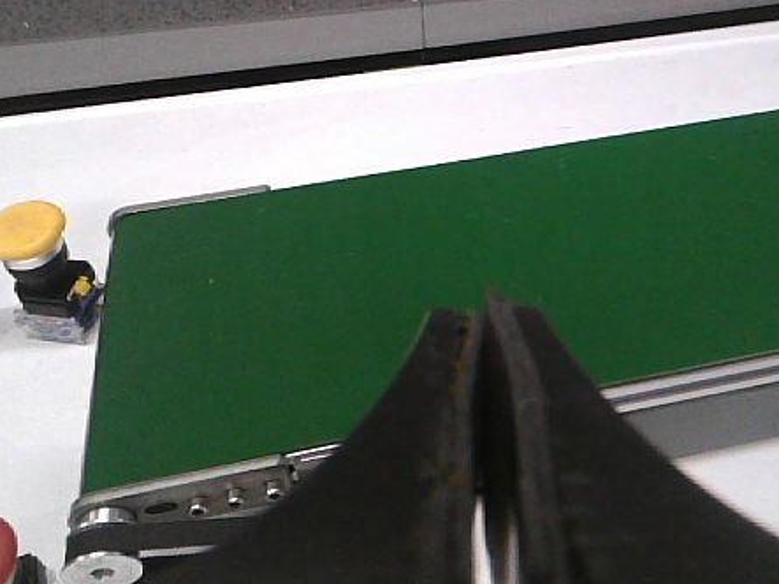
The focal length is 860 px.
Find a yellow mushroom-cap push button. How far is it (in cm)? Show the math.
Location: (57, 285)
Opposite edges: (10, 206), (78, 341)
Size in pixels = √((78 − 10)² + (341 − 206)²) = 151 px
Real size ≈ 7.9 cm
Distance = focal length × real size / size in pixels = 860 × 7.9 / 151 = 45.0 cm
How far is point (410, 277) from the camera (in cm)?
40.1
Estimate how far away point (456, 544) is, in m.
0.07
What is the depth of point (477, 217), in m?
0.43
